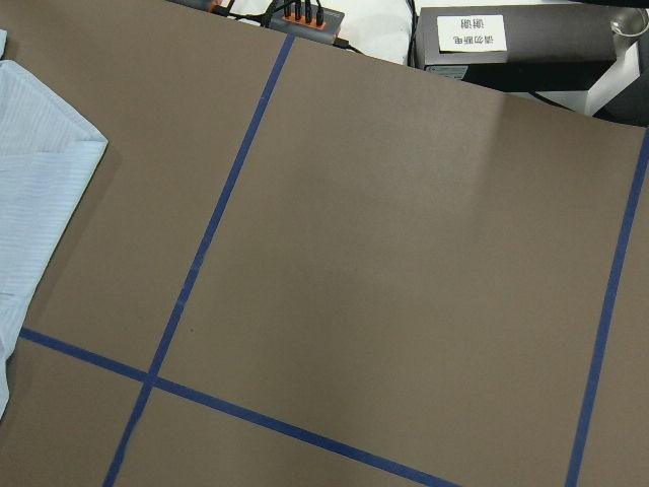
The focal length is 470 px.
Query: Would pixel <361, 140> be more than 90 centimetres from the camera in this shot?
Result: no
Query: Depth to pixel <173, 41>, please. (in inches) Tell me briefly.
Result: The depth of pixel <173, 41> is 21.2 inches.
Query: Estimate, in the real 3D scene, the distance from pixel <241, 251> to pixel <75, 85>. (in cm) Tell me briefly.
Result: A straight line from pixel <241, 251> to pixel <75, 85> would be 27.7 centimetres long.
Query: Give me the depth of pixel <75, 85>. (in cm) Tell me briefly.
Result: In this image, the depth of pixel <75, 85> is roughly 53.1 centimetres.
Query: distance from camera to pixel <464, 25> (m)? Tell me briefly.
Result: In camera coordinates, pixel <464, 25> has a depth of 0.568 metres.
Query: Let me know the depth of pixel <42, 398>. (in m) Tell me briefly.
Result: From the lens, pixel <42, 398> is about 0.454 metres away.
